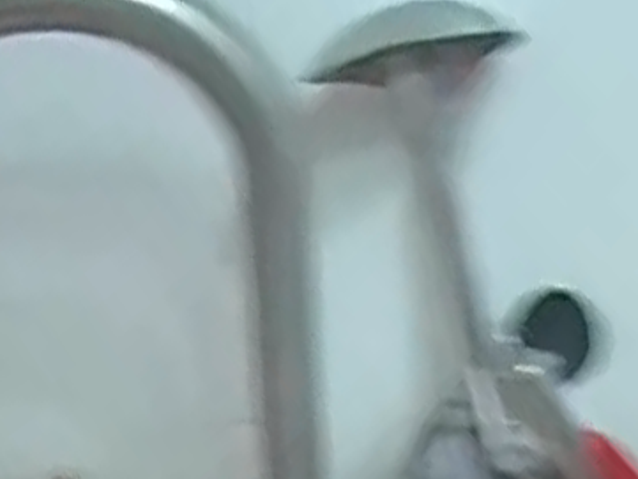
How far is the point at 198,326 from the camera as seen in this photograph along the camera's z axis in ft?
2.298

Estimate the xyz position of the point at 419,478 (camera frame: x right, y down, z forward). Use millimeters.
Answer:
(43, 103, 532)

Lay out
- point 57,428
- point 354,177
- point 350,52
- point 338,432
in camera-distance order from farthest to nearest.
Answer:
point 57,428, point 338,432, point 354,177, point 350,52

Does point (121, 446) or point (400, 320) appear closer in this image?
point (400, 320)

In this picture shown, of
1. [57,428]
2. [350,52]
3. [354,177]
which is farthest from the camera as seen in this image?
[57,428]

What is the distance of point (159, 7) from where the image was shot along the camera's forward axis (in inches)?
17.09

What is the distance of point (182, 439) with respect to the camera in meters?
0.747

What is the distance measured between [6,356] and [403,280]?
0.818 feet

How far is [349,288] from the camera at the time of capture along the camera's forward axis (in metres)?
0.579

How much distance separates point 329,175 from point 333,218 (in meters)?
0.023

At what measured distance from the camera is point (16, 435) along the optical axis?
730 mm

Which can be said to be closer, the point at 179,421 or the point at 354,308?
the point at 354,308

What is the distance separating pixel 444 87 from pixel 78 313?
0.877 feet

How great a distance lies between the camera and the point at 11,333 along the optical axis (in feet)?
2.248

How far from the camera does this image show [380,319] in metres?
0.591

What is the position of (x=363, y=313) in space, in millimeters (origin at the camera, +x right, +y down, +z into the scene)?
(21, 35, 587)

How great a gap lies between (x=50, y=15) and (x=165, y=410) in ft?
1.188

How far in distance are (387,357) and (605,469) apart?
0.147 meters

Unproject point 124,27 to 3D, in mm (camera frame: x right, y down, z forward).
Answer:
(-70, -76, 440)

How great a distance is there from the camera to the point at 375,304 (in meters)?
0.587

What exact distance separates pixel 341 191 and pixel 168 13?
14.5cm

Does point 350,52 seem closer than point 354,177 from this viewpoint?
Yes

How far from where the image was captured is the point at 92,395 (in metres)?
0.723
